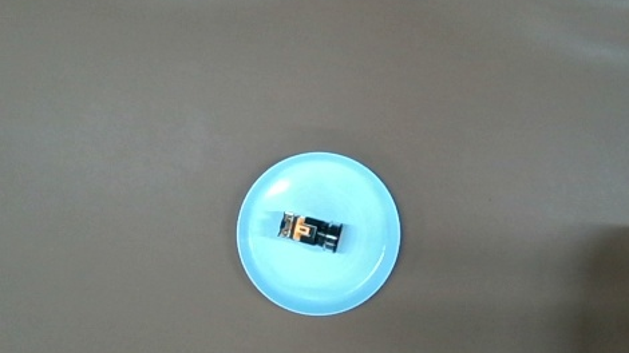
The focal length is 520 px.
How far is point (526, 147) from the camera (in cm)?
61.2
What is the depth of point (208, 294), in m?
0.610
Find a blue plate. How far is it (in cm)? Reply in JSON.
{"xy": [313, 281], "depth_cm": 60.5}
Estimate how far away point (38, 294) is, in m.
0.608
